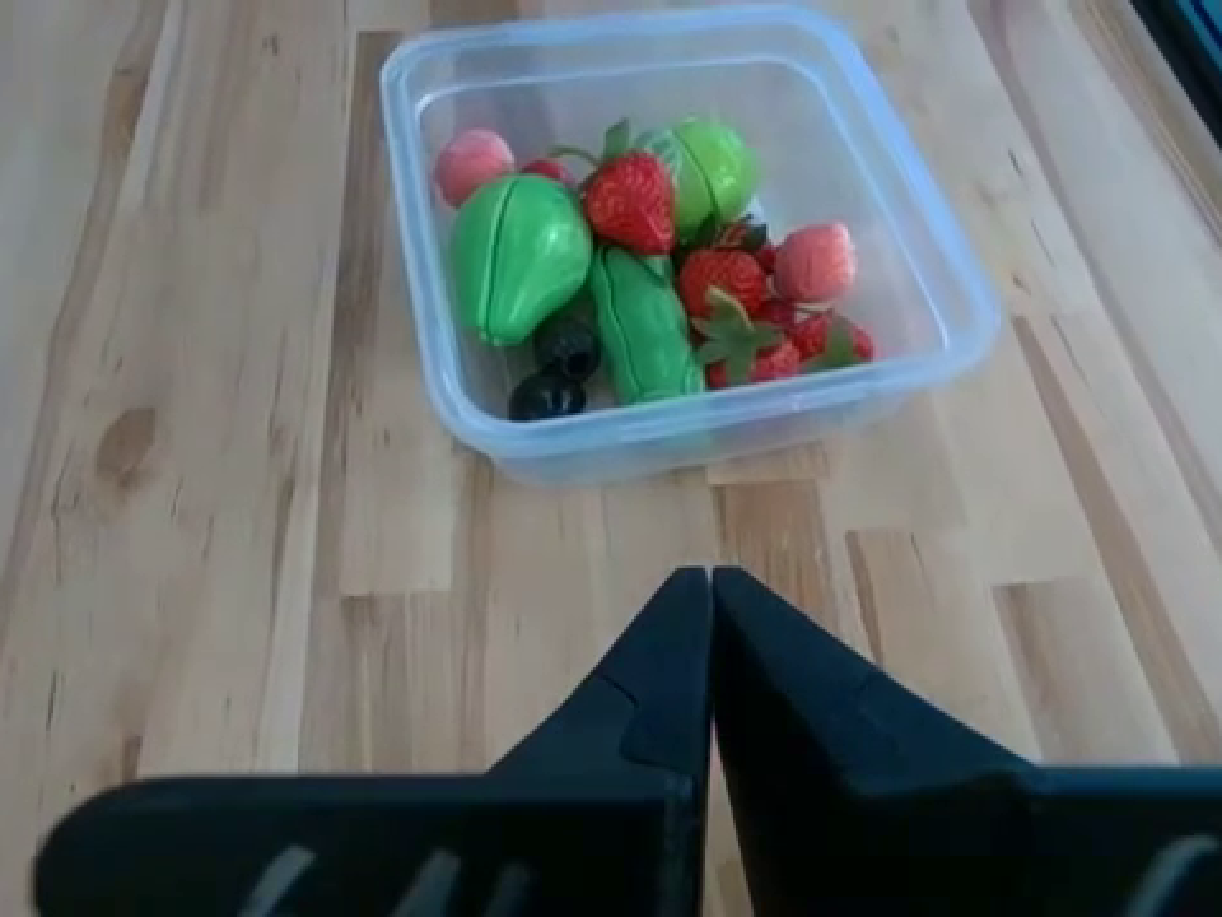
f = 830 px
Planning a pinch grasp on the pink peach seen at <813, 278>: how wide is it? Round it.
I'd say 3 cm.
Report the point-to-point distance between the toy produce seen at <706, 314> and the tupperware seen at <757, 67>. Round it.
It comes to 10 cm.
How far does the camera sit from the tupperware seen at <757, 67>? Round it.
32 cm from the camera.
